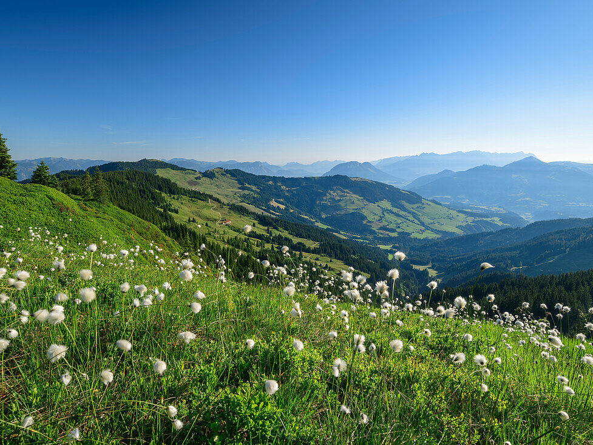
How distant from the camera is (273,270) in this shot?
9.56m

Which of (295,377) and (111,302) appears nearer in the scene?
(295,377)

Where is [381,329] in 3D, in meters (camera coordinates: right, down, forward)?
(2.26, 2.84, 6.74)

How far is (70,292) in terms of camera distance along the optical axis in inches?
215

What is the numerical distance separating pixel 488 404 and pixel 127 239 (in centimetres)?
5678

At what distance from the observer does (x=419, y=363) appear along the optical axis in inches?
190

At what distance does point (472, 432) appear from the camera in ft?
11.0

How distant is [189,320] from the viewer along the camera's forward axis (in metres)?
5.08

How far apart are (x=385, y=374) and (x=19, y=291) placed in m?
6.61

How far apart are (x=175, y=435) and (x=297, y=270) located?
9.31 m

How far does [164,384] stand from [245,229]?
3325mm

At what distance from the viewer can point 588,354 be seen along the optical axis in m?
7.44

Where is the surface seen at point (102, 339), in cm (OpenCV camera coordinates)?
(-325, 197, 444)

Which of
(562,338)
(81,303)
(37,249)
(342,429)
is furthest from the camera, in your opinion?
(37,249)

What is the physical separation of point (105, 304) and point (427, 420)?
590 centimetres

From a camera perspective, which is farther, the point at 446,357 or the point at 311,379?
the point at 446,357

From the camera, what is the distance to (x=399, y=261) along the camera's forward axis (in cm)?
479

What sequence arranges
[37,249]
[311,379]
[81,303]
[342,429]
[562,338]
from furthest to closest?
[37,249], [562,338], [81,303], [311,379], [342,429]

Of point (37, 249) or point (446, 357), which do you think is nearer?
point (446, 357)

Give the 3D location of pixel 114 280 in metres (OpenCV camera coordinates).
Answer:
(-4.47, 1.44, 6.51)

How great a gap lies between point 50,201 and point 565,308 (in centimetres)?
5837

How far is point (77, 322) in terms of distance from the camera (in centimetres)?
440

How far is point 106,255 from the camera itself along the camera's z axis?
11188 mm
